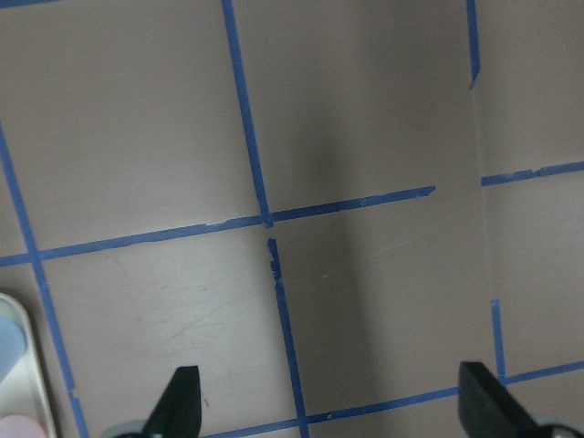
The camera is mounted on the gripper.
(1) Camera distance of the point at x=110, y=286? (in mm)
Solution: Close to 456 mm.
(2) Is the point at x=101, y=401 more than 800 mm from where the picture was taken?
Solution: no
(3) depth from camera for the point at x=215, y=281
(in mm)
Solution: Estimated at 463 mm.
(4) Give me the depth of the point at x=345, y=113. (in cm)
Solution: It's about 44.6 cm away.
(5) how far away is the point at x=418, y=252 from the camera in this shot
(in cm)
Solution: Estimated at 47.4 cm.
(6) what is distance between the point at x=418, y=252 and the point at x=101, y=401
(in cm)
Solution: Close to 39.3 cm.
